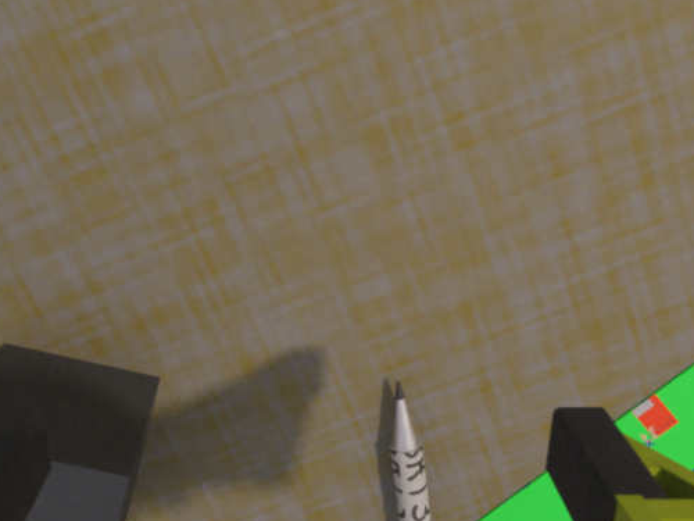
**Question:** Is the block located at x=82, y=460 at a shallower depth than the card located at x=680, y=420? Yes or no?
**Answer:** yes

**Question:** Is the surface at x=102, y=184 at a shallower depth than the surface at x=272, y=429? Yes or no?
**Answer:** yes

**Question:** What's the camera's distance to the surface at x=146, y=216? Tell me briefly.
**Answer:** It's about 0.150 m away.

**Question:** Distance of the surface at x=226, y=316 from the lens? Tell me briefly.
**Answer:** The depth is 0.160 m.

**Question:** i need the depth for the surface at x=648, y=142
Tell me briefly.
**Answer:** Close to 0.156 m.

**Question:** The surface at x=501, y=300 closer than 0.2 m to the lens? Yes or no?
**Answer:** yes

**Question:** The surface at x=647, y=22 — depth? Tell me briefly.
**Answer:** The camera is 0.147 m from the surface at x=647, y=22.

